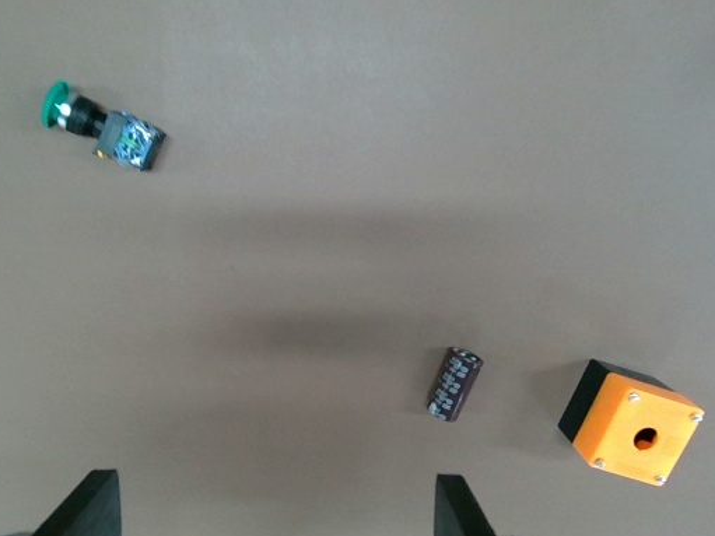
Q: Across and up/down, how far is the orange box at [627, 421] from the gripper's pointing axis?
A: 0.272 m to the right and 0.083 m down
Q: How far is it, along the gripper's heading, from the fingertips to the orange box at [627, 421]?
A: 0.276 m
